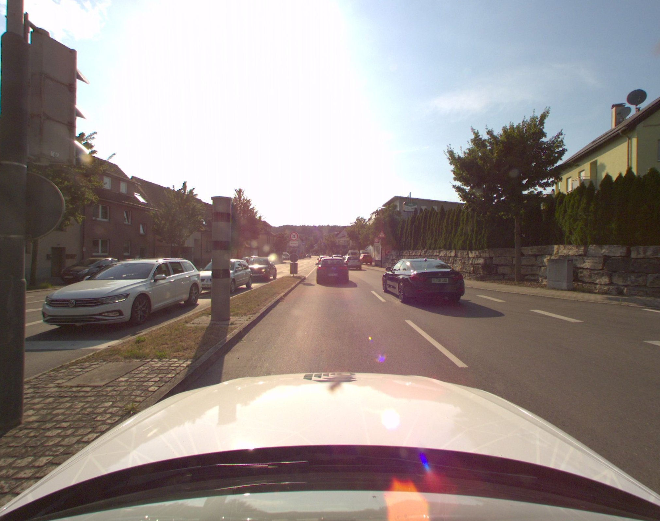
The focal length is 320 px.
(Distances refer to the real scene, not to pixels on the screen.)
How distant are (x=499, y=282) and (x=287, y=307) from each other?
37.8 feet

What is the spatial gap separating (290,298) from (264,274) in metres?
8.32

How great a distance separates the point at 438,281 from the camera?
8.98 m

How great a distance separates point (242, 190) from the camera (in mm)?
46537

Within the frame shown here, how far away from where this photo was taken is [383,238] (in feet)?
126

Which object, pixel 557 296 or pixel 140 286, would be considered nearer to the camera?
pixel 140 286

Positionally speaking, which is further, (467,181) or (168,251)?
(168,251)

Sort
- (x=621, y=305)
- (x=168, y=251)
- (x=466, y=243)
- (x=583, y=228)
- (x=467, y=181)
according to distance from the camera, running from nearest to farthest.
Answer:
1. (x=621, y=305)
2. (x=583, y=228)
3. (x=467, y=181)
4. (x=466, y=243)
5. (x=168, y=251)

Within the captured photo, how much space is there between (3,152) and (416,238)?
91.5 feet

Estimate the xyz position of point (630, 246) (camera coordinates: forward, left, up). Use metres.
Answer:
(11.18, -10.39, 0.48)

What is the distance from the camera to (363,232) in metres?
42.9

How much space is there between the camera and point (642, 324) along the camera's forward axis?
657cm

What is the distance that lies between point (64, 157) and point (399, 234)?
1248 inches

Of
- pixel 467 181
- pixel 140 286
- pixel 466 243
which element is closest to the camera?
pixel 140 286

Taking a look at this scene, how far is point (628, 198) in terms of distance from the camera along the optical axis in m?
11.4

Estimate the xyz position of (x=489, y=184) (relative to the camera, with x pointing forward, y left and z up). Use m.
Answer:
(13.82, -6.87, 3.27)

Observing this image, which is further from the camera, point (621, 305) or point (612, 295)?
point (612, 295)

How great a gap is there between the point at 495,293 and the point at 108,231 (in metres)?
28.1

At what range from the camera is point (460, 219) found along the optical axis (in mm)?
21316

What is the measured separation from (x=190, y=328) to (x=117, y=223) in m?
26.0

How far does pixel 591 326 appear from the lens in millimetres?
6420

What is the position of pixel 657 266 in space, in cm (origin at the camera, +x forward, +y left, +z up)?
(1030, -1039, -18)

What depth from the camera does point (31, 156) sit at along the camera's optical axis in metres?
2.72
